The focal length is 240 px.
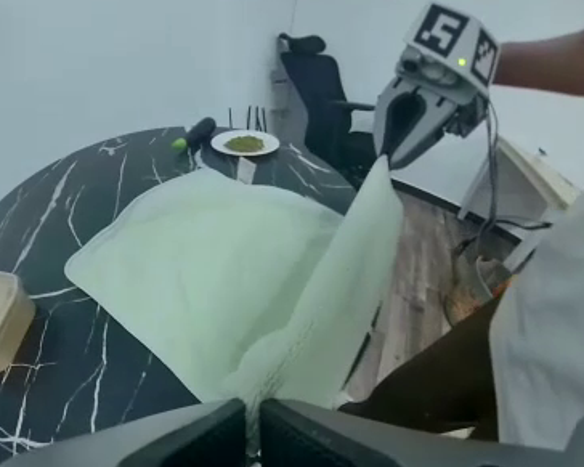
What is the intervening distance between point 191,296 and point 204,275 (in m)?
0.031

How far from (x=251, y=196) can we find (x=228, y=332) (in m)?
0.237

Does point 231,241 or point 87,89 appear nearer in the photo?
point 231,241

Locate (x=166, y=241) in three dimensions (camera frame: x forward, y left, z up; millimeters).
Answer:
(286, 161, -6)

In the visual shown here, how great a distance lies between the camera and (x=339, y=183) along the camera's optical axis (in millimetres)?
479

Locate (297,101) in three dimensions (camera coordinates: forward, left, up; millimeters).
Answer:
(1652, -59, 913)

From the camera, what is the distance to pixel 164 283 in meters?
0.239

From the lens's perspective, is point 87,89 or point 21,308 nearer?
point 21,308

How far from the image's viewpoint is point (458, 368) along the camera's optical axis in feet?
0.963

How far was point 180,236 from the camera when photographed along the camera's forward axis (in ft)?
0.974

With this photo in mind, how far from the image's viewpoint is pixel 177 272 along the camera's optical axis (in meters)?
0.254

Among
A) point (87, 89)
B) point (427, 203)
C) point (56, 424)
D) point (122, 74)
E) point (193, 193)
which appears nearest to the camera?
point (56, 424)

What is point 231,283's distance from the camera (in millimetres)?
256

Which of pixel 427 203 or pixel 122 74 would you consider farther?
pixel 427 203

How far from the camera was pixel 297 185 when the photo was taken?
17.72 inches

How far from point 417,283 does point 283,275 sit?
1.265m

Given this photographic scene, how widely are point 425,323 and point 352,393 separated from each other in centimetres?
55.6

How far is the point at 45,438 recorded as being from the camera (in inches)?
3.59

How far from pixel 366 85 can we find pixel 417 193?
37.07 inches

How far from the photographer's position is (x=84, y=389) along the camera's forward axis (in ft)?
0.452

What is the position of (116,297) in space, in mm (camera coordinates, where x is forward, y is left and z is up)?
(215, 193, -65)

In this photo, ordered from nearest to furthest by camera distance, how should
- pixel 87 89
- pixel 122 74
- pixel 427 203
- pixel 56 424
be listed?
pixel 56 424 < pixel 87 89 < pixel 122 74 < pixel 427 203

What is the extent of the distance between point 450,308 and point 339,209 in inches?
44.55
